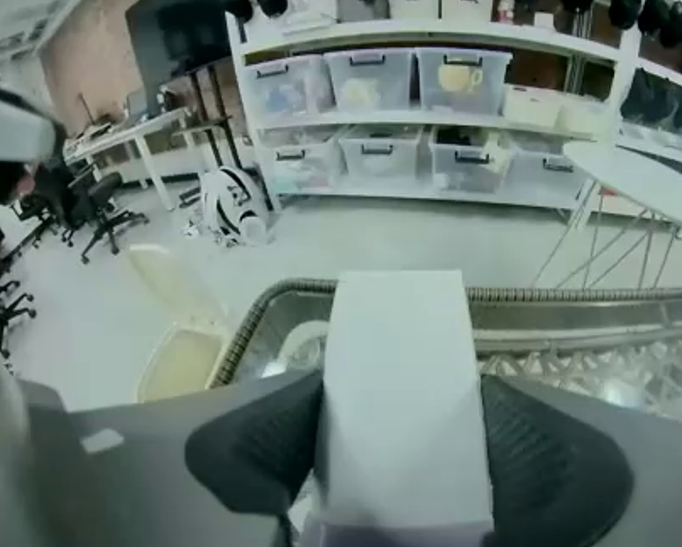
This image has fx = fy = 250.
Which is the closer of the two, point (x=464, y=215) or the cream trash bin at (x=178, y=349)? Answer in a sentence. Answer: Point (x=464, y=215) and the cream trash bin at (x=178, y=349) differ in depth, and the closer of them is the cream trash bin at (x=178, y=349).
Which is the closer of the two, point (x=579, y=104) or point (x=209, y=148)? Answer in a sentence. Answer: Point (x=579, y=104) and point (x=209, y=148) differ in depth, and the closer of them is point (x=579, y=104).
Which is the closer of the two, point (x=410, y=105) or point (x=192, y=378)? Answer in a sentence. Answer: Point (x=410, y=105) and point (x=192, y=378) differ in depth, and the closer of them is point (x=192, y=378).
Which is the closer of the two, point (x=285, y=143) or point (x=373, y=116)? Answer in a sentence. Answer: Point (x=285, y=143) and point (x=373, y=116) differ in depth, and the closer of them is point (x=373, y=116).
